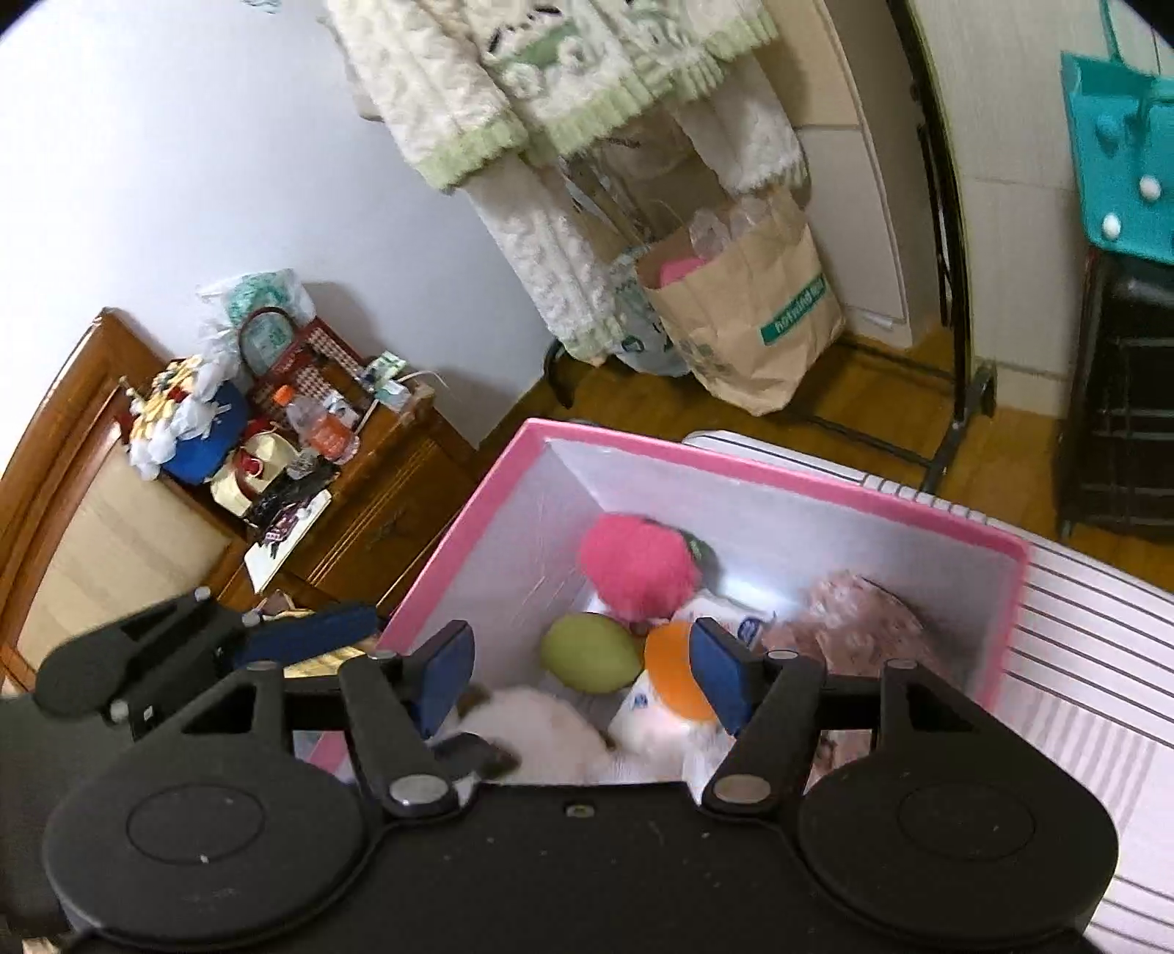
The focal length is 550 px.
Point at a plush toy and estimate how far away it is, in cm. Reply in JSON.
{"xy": [642, 568], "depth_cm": 23.2}
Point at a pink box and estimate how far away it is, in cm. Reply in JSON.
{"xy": [503, 571], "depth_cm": 24.0}
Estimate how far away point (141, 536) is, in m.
0.801
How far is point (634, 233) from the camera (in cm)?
112.9
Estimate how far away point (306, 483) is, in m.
0.855
